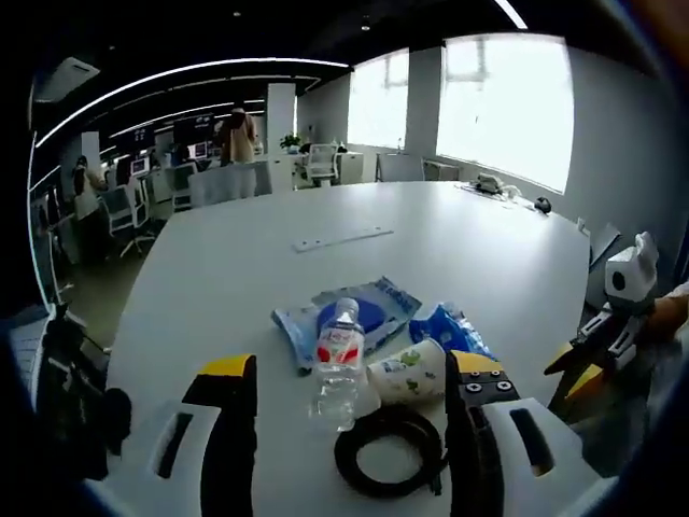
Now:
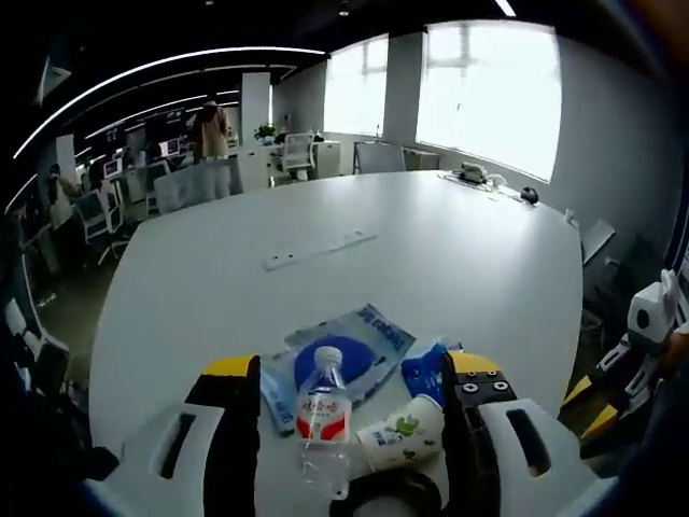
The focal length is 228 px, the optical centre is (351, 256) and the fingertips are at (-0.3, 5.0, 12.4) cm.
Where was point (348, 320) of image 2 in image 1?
[366, 288]
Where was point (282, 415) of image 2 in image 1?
[303, 355]
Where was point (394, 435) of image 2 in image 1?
[399, 364]
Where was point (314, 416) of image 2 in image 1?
[333, 344]
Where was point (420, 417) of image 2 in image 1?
[422, 352]
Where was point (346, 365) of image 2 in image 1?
[361, 319]
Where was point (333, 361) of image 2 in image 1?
[351, 309]
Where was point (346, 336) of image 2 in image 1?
[363, 299]
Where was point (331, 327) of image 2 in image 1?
[350, 292]
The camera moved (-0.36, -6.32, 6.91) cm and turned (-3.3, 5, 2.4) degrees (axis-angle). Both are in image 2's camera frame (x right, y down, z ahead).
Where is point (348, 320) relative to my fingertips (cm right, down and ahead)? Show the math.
Match in image 1: (366, 288)
Lens distortion: small
Corrected for the turn = (366, 288) rotated by (3.3, -5, -2.4) degrees = (347, 274)
Parallax in y = 274 - 320 = -46 px
Pixels from centre = 274 - 256 = 18 px
Depth = (focal length · move down - pixels from centre · move ahead) / parallax = (228 · (-6.32) - 18 · 6.91) / (-46) = (-1440.96 - 124.38) / (-46) = -1565.34 / (-46) = 34.0 cm
Right of the camera ≈ -0.4 cm
Down from the camera ≈ 9.8 cm
From the fingertips = (right, down, depth) - fingertips = (-0.4, 9.8, 34.0) - (-0.3, 5.0, 12.4) = (-0.1, 4.8, 21.6) cm
Is that point where the fingertips would close? no
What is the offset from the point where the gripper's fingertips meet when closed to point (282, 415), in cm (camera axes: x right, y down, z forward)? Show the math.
Match in image 1: (303, 355)
Lens distortion: too large to triangulate
Depth by eye ≈ 20.3 cm
Right of the camera ≈ -7.7 cm
Down from the camera ≈ 17.9 cm
From the fingertips = (right, down, depth) - fingertips = (-7.7, 17.9, 20.3) - (-0.3, 5.0, 12.4) = (-7.4, 12.9, 7.9) cm
Is that point where the fingertips would close? no
